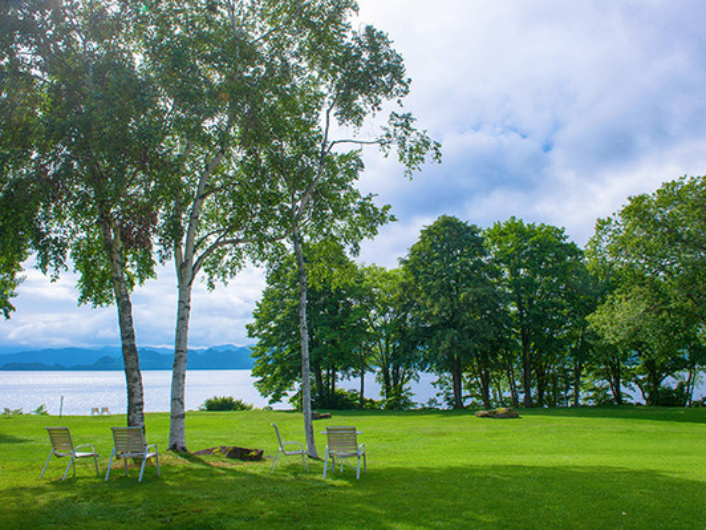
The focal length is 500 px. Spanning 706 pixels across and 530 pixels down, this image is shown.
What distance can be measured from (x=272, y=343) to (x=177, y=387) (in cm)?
3027

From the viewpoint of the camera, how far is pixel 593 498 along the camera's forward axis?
860 cm

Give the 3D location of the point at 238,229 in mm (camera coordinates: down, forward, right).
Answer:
(-1245, 17407, -3980)

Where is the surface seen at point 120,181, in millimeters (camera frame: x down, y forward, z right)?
(-2150, 12973, -5982)

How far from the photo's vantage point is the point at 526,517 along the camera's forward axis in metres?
7.45

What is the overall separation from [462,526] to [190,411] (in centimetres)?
3873

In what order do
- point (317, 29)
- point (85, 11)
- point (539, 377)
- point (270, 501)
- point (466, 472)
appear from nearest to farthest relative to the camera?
point (270, 501), point (466, 472), point (85, 11), point (317, 29), point (539, 377)

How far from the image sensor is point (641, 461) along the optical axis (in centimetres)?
1359

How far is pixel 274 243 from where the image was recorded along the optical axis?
60.5 feet

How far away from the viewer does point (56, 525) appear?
714cm

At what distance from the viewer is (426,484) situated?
10.1 meters

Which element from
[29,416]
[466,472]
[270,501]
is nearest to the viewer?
[270,501]

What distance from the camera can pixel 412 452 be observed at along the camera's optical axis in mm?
16433

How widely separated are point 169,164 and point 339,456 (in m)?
9.25

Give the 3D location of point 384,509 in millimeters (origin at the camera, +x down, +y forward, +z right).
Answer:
(3905, 7942, 502)

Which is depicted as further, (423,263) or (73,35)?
(423,263)

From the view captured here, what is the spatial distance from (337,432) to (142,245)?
9.20 meters

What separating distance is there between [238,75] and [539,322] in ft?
111

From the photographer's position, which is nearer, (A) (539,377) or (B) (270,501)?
(B) (270,501)

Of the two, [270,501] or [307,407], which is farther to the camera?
[307,407]

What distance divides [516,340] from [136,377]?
3718 cm

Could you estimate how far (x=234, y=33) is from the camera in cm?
1570

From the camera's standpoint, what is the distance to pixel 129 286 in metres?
18.3
